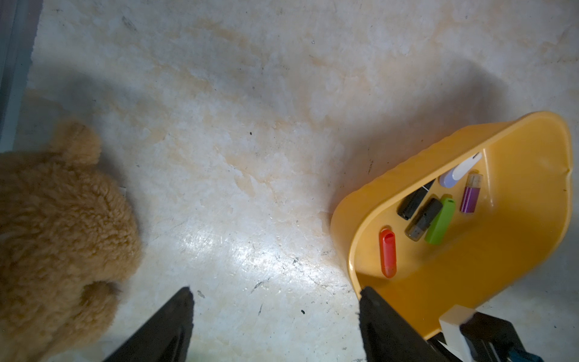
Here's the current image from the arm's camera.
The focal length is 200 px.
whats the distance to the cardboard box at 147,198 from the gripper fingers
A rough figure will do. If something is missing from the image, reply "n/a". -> n/a
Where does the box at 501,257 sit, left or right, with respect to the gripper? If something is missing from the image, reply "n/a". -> right
